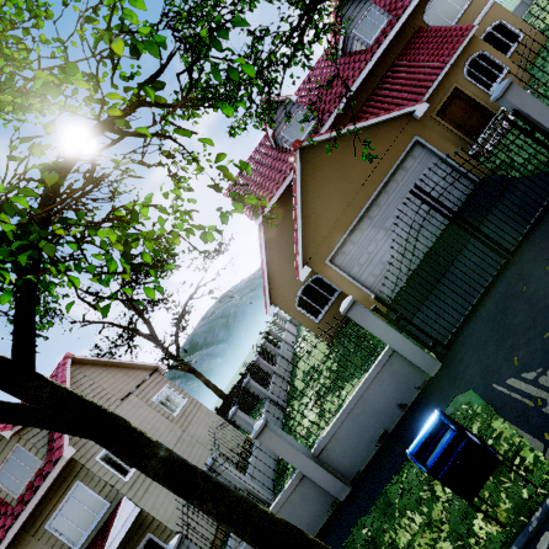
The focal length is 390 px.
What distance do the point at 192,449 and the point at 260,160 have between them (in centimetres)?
1481

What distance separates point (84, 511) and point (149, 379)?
7105 millimetres

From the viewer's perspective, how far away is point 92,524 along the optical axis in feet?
48.7

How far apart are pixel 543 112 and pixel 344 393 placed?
956 centimetres

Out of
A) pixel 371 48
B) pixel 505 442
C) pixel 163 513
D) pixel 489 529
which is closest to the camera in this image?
pixel 489 529

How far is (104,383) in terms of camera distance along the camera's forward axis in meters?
19.0

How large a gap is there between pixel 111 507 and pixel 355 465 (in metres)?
9.85

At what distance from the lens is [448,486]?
4.97m

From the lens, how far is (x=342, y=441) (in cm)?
913

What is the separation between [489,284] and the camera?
850 cm

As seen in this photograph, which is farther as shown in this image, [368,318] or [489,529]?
[368,318]

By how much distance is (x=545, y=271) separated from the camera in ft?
23.2

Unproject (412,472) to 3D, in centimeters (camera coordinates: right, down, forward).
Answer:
(255, 354, 738)

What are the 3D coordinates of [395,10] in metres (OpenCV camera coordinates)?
(5.91, -12.83, 17.53)

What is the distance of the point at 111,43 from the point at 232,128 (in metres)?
10.1

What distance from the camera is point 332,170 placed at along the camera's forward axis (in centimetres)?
1266

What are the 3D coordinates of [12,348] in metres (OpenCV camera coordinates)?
(-3.91, 1.07, 6.39)

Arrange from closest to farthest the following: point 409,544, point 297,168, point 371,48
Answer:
point 409,544 < point 297,168 < point 371,48

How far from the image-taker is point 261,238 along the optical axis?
18.8 m

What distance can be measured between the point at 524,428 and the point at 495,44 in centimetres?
1886

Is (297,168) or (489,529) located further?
(297,168)

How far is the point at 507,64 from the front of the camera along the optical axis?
1524 cm

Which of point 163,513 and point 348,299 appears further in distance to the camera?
point 163,513
